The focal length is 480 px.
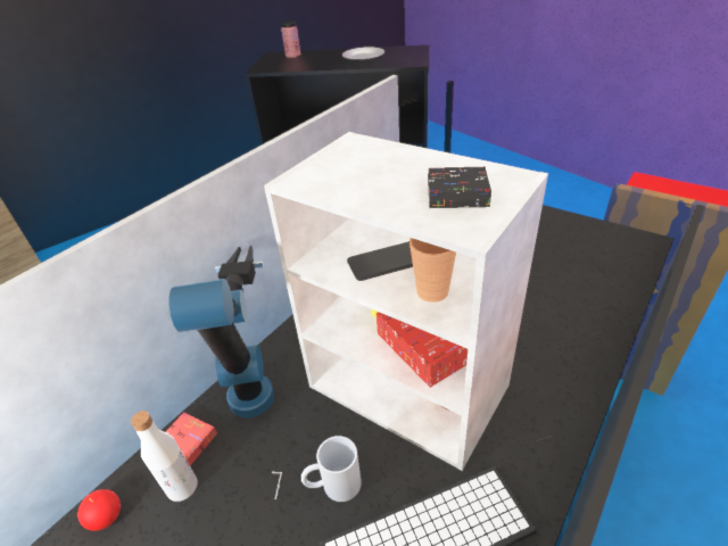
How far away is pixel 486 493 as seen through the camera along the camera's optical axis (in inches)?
35.07

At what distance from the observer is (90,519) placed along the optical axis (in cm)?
86.6

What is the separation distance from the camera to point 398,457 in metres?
0.973

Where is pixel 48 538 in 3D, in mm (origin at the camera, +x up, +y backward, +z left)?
(-496, -897, 590)

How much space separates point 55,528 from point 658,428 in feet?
6.670

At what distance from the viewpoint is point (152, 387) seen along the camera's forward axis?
1282 mm

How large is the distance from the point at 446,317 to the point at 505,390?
0.406 m

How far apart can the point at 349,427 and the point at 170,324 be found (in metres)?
0.564

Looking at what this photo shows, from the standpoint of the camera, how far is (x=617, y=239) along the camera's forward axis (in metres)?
1.484

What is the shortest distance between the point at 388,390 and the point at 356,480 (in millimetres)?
238

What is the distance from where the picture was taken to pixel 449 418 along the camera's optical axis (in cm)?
102.3

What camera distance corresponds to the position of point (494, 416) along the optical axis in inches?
40.57

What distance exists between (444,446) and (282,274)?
2.675ft

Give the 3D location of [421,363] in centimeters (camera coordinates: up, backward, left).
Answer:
(-16.3, -86.6, -10.3)

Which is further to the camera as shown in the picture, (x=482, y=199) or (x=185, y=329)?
(x=185, y=329)

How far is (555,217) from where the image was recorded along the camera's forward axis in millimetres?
1600

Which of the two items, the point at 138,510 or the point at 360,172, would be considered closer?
the point at 360,172

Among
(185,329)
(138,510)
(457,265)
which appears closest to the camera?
(185,329)

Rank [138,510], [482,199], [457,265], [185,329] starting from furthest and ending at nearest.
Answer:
[138,510], [457,265], [185,329], [482,199]

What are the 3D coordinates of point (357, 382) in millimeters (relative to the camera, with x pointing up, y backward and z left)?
(-254, -1114, 14)

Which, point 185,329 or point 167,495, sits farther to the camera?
point 167,495

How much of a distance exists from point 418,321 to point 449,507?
1.215 ft

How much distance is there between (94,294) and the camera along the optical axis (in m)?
1.062
